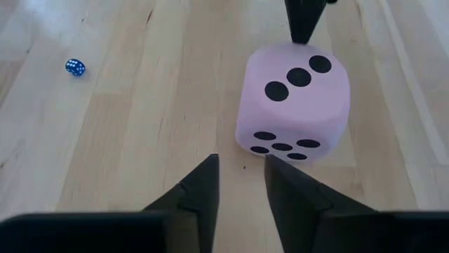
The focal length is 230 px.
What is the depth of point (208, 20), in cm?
30.4
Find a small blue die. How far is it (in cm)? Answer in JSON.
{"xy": [75, 67], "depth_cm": 25.3}
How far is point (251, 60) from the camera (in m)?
0.183
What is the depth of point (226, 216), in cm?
20.3
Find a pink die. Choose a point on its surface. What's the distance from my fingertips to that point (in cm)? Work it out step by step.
Where the fingertips would meet: at (245, 163), depth ~ 10.9 cm
Pink die: at (293, 112), depth ~ 15.7 cm
Forward = object depth - fingertip depth = 15.7 - 10.9 = 4.8 cm
Right of the fingertips ~ 3.8 cm
Down from the fingertips ~ -2.7 cm
Distance = sqrt(forward**2 + right**2 + down**2) = sqrt(4.8**2 + 3.8**2 + (-2.7)**2) = 6.7 cm
